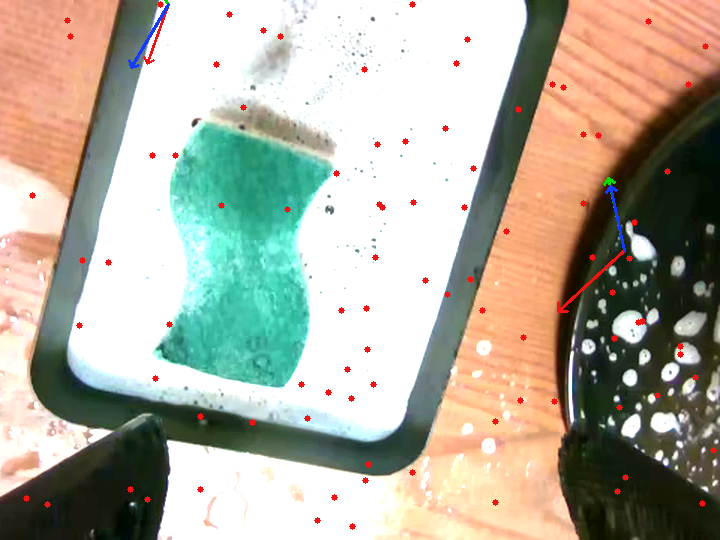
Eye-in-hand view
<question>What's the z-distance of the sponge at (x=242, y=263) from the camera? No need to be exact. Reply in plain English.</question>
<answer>23 cm or so.</answer>
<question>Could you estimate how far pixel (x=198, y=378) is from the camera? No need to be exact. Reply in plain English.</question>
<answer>Its depth is about 25 cm.</answer>
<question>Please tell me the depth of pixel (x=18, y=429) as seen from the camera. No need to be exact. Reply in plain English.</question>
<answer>Roughly 24 cm from the viewpoint.</answer>
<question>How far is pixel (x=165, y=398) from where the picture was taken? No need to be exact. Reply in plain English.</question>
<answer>I'd say 24 cm.</answer>
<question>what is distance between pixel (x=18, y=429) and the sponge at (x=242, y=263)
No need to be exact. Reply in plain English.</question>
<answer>roughly 15 cm</answer>
